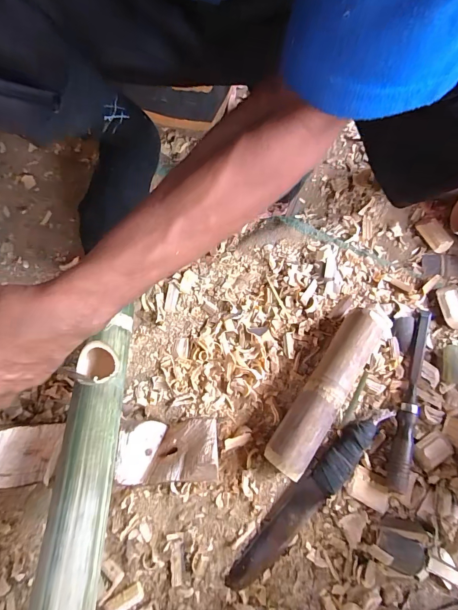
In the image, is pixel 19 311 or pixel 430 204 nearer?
pixel 19 311

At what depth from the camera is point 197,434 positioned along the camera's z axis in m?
0.424

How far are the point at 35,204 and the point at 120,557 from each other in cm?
52.0

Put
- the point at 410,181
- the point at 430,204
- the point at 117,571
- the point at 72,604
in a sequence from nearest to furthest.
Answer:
the point at 72,604, the point at 117,571, the point at 410,181, the point at 430,204

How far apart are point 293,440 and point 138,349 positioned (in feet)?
0.803

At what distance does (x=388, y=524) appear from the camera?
1.376 ft

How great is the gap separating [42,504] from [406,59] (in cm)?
57.4

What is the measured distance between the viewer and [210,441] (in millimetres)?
409

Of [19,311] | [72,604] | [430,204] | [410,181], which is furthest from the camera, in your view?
[430,204]

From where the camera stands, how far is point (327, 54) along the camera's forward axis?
19.0 cm

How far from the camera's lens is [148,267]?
26.5 centimetres

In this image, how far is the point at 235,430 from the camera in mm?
459

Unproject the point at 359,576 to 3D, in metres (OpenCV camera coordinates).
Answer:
(0.154, 0.320, 0.400)

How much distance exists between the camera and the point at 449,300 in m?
0.488

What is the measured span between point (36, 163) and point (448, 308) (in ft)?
2.273

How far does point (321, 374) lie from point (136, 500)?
0.937 ft

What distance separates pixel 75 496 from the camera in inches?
13.64

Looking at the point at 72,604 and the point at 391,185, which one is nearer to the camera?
the point at 72,604

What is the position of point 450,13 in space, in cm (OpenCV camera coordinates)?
(11.1, -14.5, 16.7)

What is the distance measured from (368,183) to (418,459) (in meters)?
0.416

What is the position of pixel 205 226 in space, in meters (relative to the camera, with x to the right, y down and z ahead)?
(-0.018, -0.060, 0.261)

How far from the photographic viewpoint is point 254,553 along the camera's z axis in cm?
41.4

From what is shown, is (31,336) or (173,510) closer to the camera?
(31,336)
